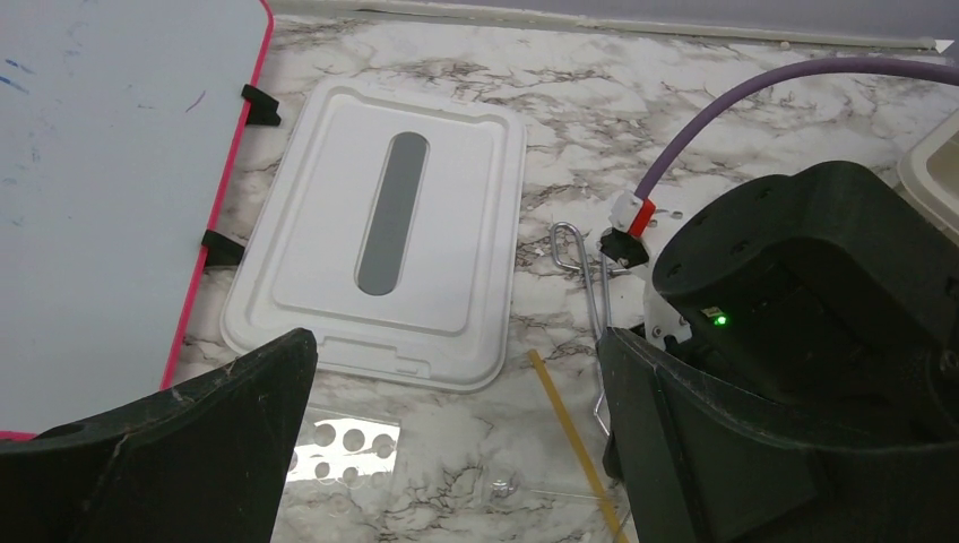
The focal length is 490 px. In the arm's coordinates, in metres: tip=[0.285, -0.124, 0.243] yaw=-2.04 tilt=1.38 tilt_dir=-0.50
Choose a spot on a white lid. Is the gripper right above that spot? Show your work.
White lid: pixel (400, 166)
Going straight down, the gripper lands at: (424, 460)
Gap right in the image ~ -0.035 m
Gap up in the image ~ 0.247 m
Image right, in the arm's axes = (cos(yaw), sin(yaw)) = (cos(-2.04), sin(-2.04)) = (-0.452, -0.892)
Image up, in the arm's axes = (-sin(yaw), cos(yaw)) = (0.892, -0.452)
Move = gap right * image right + gap up * image up = -0.035 * (-0.452, -0.892) + 0.247 * (0.892, -0.452) = (0.236, -0.080) m
New position = tip + move = (0.285, -0.124) + (0.236, -0.080) = (0.521, -0.204) m
Length of the move = sqrt(0.236**2 + (-0.080)**2) = 0.249 m
Lined up (within 0.02 m)? 0.249 >= 0.02, so no
